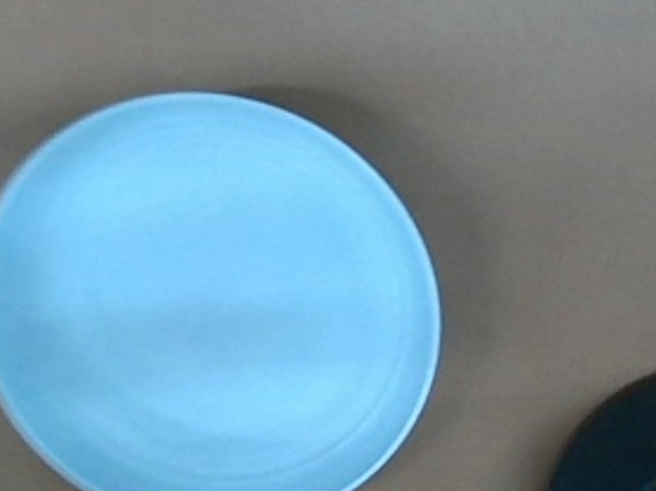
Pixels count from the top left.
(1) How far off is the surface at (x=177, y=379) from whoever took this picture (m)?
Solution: I'd estimate 0.425 m.
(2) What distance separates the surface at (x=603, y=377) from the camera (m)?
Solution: That's 0.416 m.
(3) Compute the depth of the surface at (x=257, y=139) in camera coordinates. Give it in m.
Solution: Approximately 0.391 m.
